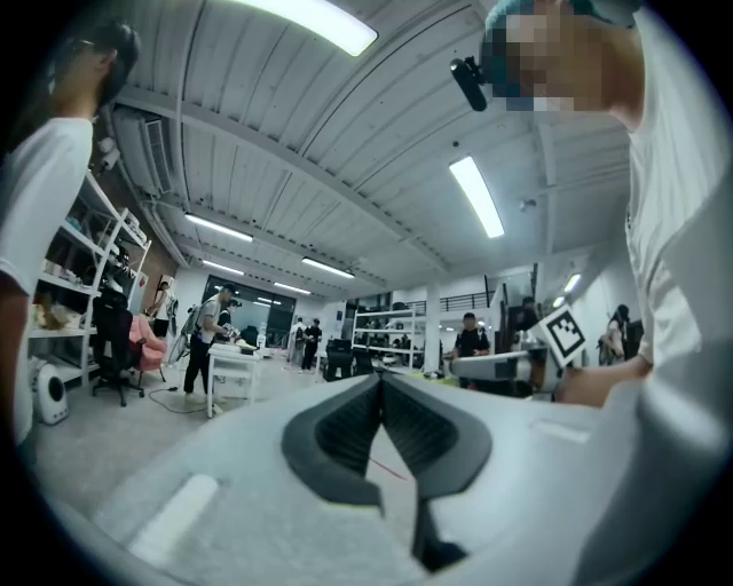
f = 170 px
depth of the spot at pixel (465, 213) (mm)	2240
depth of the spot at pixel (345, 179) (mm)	1911
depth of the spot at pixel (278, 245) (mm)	3247
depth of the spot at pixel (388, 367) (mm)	3709
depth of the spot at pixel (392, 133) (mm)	1310
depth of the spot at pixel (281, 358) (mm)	5653
